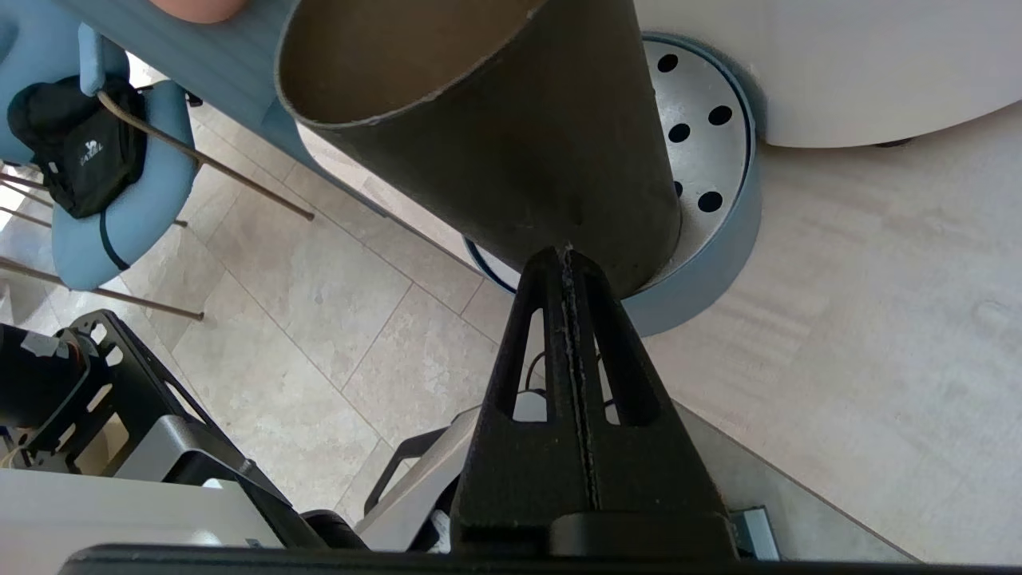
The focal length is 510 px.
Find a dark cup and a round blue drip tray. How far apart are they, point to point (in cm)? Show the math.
Dark cup: at (486, 128), depth ≈ 9.3 cm
Round blue drip tray: at (719, 231), depth ≈ 16.7 cm
Offset in the image plane ≈ 7.3 cm
Depth offset = 16.7 - 9.3 = 7.4 cm
Distance = √(offset in the image plane² + depth offset²) = √(7.3² + 7.4²) = 10.4 cm
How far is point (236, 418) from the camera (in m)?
1.48
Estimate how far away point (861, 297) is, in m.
0.19
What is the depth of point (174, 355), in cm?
173.0
